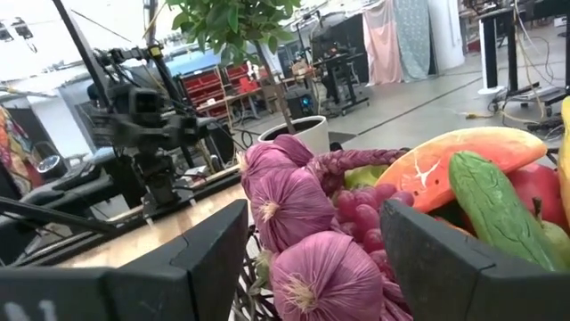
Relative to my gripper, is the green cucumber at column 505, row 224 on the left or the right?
Right, that's it.

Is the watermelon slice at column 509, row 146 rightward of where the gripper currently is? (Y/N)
Y.

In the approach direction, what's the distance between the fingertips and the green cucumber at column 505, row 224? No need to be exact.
Looks like 6 centimetres.

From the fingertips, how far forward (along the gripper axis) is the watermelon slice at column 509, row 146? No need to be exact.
Roughly 12 centimetres.

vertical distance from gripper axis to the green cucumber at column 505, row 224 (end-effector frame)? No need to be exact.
Approximately 4 centimetres down.

